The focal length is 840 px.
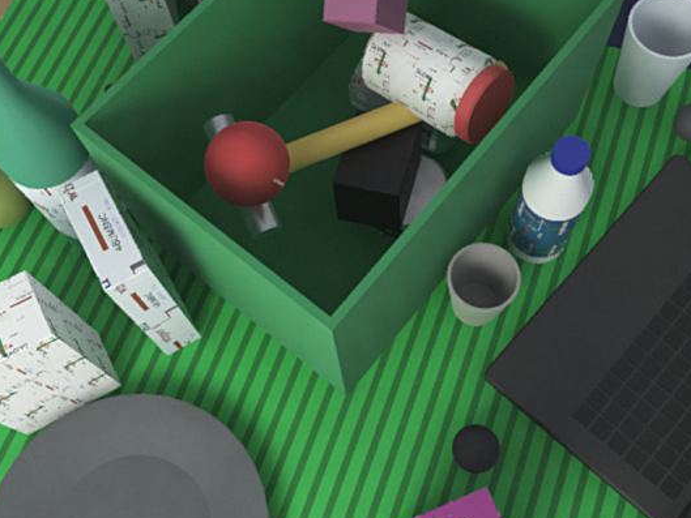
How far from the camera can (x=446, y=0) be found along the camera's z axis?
2.825 ft

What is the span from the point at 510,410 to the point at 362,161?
26.7cm

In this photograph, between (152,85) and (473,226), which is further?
(473,226)

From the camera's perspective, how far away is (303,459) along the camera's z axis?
765 mm

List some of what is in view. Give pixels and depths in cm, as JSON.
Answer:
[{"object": "ball", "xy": [476, 448], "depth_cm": 71.9}, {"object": "bottle", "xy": [22, 125], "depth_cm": 64.7}]

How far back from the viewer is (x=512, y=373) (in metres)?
0.772

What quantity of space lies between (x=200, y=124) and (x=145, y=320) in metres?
0.195

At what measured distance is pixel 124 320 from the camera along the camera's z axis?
821 mm

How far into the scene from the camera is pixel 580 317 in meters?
0.788

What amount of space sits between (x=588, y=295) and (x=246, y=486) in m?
0.363

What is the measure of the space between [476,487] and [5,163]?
48.1 centimetres

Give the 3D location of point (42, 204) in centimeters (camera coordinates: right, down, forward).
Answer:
(-26.2, -4.8, 73.8)

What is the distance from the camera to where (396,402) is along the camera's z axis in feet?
2.557

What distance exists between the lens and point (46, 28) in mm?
949

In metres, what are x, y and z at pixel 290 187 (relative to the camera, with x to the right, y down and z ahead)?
(-0.056, -0.073, 0.861)

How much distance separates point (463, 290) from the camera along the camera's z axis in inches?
31.94

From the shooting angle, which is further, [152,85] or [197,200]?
[197,200]
